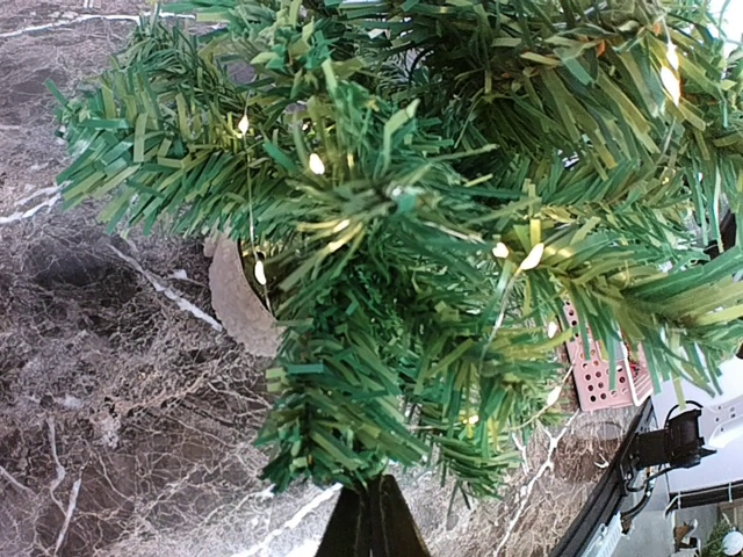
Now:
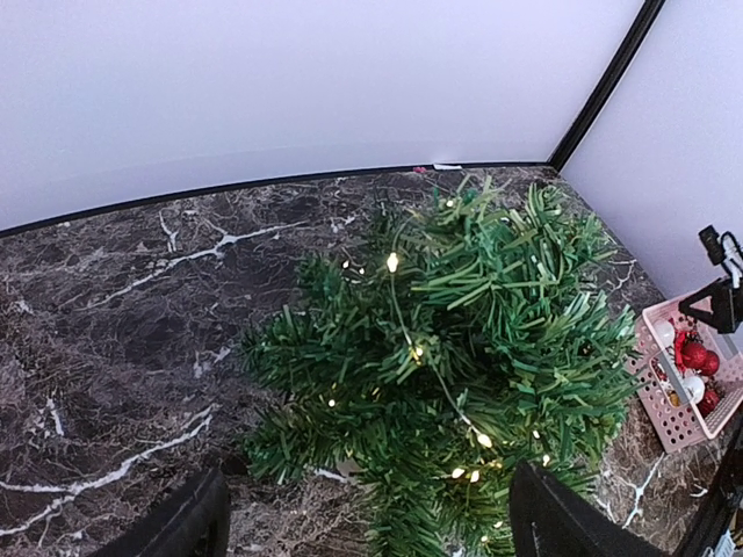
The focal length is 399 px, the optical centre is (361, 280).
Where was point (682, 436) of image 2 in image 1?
[604, 396]
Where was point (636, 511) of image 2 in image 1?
[548, 463]
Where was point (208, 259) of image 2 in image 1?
[125, 25]
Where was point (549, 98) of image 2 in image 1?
hidden
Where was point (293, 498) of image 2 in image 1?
[140, 336]
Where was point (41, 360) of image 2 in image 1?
out of view
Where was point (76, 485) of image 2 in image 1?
out of view
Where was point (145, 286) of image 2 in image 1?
[39, 34]
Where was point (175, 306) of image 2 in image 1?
[65, 61]
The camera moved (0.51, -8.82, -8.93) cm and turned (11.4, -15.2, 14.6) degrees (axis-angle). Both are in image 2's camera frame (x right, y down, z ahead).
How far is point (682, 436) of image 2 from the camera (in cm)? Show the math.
Same point in image 1: (604, 396)
Lens distortion: too large to triangulate
Depth by eye ≈ 39.0 cm
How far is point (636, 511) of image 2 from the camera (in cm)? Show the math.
Same point in image 1: (548, 463)
Lens distortion: too large to triangulate
Depth by eye ≈ 35.0 cm
